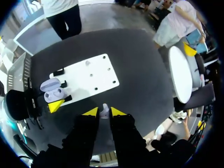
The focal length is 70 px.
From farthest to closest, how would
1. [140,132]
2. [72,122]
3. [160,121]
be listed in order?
1. [160,121]
2. [140,132]
3. [72,122]

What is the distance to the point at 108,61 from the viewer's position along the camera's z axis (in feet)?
1.070

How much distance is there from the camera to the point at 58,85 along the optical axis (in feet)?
0.399

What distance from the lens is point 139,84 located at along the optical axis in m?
0.337

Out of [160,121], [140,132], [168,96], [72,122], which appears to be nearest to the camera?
[72,122]

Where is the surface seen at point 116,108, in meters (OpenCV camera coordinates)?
(0.039, 0.117, 0.305)

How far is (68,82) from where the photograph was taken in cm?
28.7

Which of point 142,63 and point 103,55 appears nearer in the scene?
point 103,55

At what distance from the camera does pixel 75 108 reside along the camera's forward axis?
280 mm

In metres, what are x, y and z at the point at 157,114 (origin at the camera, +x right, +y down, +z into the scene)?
(0.288, 0.188, 0.326)

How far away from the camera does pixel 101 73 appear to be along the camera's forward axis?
313 mm

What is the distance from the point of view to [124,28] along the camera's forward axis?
385 mm

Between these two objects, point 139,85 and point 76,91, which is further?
point 139,85

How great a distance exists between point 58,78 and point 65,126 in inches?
8.90

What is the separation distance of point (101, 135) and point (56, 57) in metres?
0.442

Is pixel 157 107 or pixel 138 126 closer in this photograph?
pixel 138 126

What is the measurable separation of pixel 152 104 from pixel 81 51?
0.452 m

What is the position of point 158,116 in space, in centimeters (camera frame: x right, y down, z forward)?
(29.7, 20.1, 32.5)

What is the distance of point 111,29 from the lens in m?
0.371

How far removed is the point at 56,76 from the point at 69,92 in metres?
0.101

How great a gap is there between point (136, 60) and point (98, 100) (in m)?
0.276

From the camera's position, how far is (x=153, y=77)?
356 millimetres

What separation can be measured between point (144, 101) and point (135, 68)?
172mm
